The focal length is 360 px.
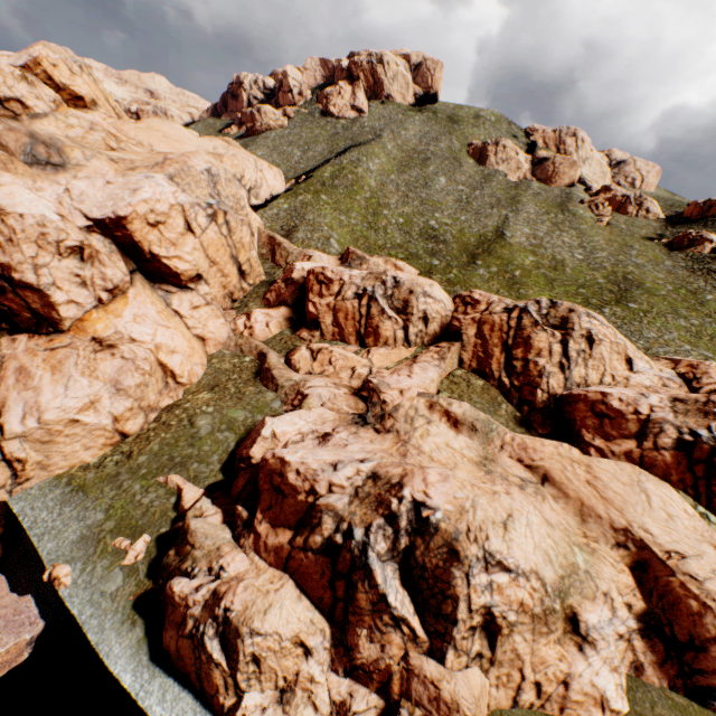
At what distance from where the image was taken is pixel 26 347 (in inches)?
1204

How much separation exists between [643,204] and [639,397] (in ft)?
208

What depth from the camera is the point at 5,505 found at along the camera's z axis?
24578mm

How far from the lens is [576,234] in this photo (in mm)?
63656

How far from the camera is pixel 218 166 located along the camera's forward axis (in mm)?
42469

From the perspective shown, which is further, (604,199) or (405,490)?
(604,199)

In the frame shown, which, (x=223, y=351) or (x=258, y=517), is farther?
(x=223, y=351)

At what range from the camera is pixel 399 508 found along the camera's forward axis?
18344mm

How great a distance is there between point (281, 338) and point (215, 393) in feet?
33.7

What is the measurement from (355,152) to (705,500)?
7706cm

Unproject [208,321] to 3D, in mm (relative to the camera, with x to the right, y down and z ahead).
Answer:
(-16140, -3929, 38688)

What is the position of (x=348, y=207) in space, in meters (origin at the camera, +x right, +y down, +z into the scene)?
(-1.72, -27.19, 64.69)

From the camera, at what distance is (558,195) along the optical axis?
73.2m

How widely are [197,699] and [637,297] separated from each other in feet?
201

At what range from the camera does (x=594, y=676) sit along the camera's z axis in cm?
1708

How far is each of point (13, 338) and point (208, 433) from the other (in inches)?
786

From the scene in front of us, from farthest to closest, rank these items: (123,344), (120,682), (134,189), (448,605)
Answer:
(134,189), (123,344), (120,682), (448,605)

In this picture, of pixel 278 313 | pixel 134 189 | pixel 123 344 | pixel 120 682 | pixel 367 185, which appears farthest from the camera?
pixel 367 185

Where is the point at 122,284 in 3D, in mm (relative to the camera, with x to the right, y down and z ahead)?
(-21626, -6729, 32875)

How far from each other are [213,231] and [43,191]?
1430 centimetres

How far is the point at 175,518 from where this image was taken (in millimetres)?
23531

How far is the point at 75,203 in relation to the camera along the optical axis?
32.9 metres

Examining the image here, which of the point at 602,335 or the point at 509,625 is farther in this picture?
the point at 602,335
